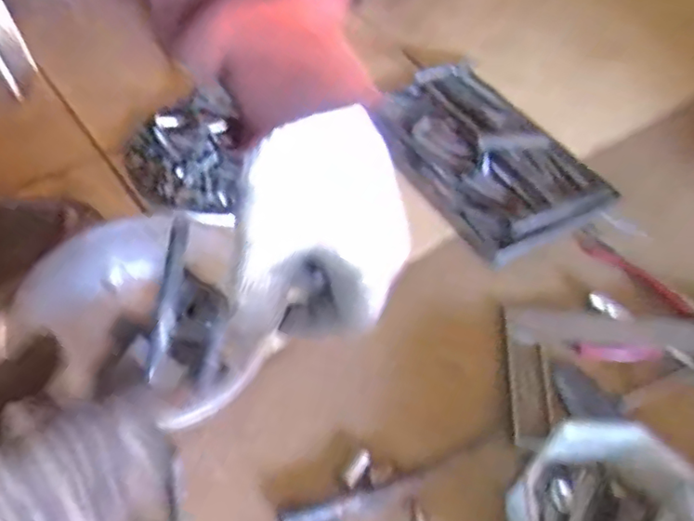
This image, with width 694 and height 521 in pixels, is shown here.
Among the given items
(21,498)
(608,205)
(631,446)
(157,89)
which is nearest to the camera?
(21,498)

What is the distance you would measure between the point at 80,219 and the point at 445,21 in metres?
0.594

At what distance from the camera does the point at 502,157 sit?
1.904 feet

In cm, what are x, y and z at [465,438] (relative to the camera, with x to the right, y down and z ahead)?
(8.9, 13.3, 43.8)

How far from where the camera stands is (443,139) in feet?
1.977

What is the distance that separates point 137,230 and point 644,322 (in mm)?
412

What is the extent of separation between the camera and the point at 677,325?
0.478 metres

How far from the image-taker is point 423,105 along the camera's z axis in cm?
64.1

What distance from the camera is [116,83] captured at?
0.663 meters

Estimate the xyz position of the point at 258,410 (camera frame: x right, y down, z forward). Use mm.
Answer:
(-64, 108, 422)

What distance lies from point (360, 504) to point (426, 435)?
0.261 ft

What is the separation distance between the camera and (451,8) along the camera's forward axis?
2.663ft

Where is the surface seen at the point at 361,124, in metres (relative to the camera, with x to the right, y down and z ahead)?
(0.007, -0.067, 0.289)

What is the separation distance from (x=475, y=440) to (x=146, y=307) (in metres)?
0.273

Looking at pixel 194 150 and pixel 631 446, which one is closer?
pixel 631 446

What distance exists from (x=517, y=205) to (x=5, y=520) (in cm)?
46.6

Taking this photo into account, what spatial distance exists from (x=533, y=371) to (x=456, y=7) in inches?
21.92

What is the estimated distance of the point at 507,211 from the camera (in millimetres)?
539

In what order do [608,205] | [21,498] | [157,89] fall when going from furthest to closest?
[157,89]
[608,205]
[21,498]

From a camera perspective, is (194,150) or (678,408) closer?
(678,408)

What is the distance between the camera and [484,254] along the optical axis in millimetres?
519

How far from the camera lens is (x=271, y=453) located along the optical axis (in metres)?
0.412

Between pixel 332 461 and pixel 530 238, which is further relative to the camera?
pixel 530 238
